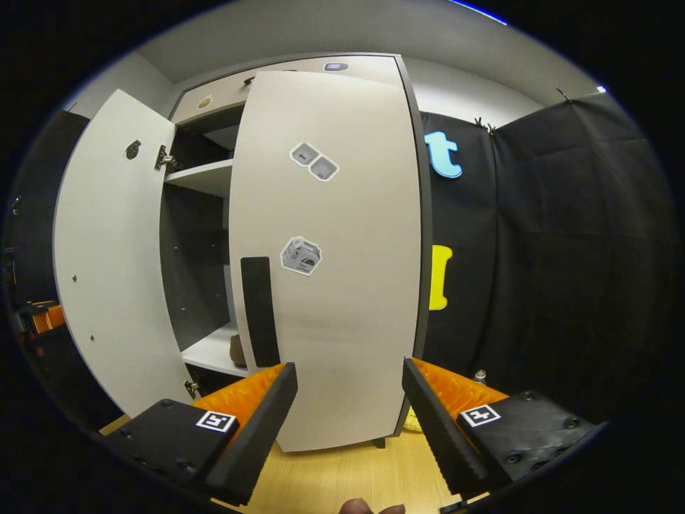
**Work out how far the point at [325, 282] is from the camera's viewpoint.
A: 62.6 centimetres
B: 31.4 centimetres
C: 124.7 centimetres
D: 248.5 centimetres**
B: 31.4 centimetres

**What's the depth to the point at [285, 358]?
A: 64.1 centimetres
B: 32.4 centimetres**
B: 32.4 centimetres

**I need to know which is nearer the camera, the point at [520, 160] or the point at [301, 143].
A: the point at [301, 143]
B: the point at [520, 160]**
A: the point at [301, 143]

**How far away does the point at [401, 330] sit from the point where this was shot?
A: 21.8 centimetres
B: 32.0 centimetres
C: 47.0 centimetres**
B: 32.0 centimetres

